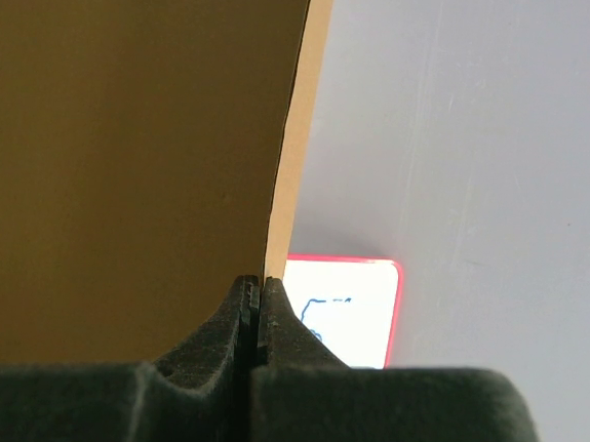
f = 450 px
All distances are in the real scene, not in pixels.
Query: Find the distance between pixel 117,113 and pixel 81,239.
Result: 61 millimeters
Query: How far is it from pixel 7,29 over to pixel 204,277?
Result: 161 millimeters
Query: Straight-line distance, pixel 184,1 to pixel 265,319?
Result: 156 millimeters
Query: When you look at this photo, can you tell me which of the two, pixel 362,245 or pixel 265,319, is positioned farther away from the camera that took it?
Result: pixel 362,245
